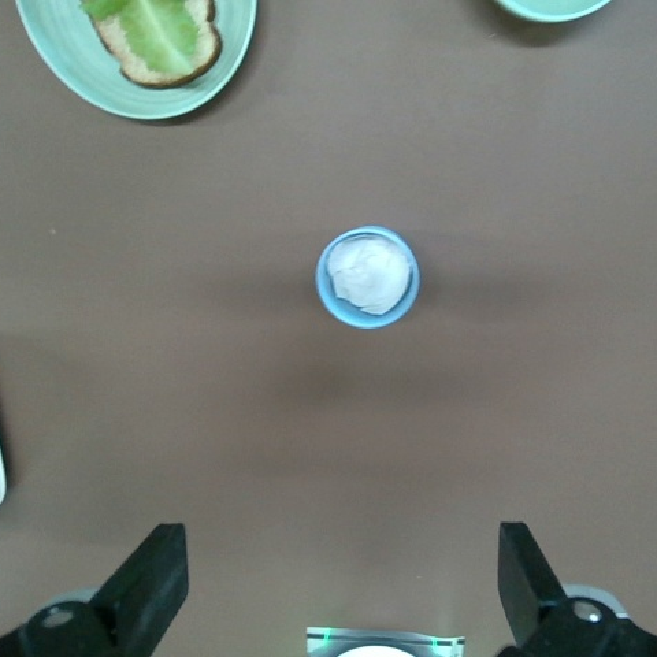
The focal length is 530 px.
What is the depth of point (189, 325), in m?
0.54
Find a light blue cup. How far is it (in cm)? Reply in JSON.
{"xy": [341, 308], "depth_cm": 44.1}
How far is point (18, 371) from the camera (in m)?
0.56
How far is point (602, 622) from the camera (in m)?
0.10
